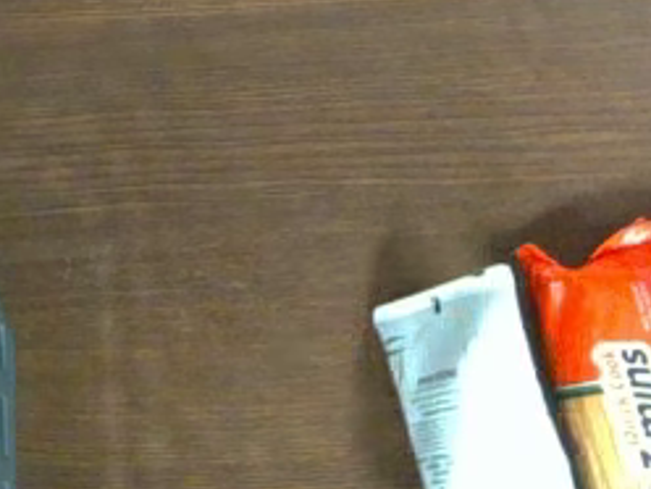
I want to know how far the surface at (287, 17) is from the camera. Roughly 45.7cm from the viewpoint.
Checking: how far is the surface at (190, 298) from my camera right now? 42.4cm from the camera.
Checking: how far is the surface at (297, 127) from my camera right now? About 44.2cm.
